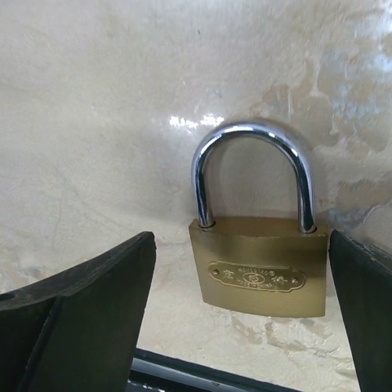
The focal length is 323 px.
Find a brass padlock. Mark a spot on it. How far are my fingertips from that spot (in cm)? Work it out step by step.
Where the fingertips would meet: at (241, 239), depth ≈ 14.9 cm
Brass padlock: at (259, 273), depth ≈ 15.5 cm
Forward = object depth − fingertip depth = 15.5 − 14.9 = 0.6 cm
Right of the fingertips ≈ 0.8 cm
Down from the fingertips ≈ 1.7 cm
Total distance = √(forward² + right² + down²) = √(0.6² + 0.8² + 1.7²) = 2.0 cm
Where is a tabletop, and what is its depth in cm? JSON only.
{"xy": [99, 123], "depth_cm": 15.7}
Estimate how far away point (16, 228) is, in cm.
21.1
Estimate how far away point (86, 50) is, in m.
0.141
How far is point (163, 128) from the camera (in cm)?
15.0
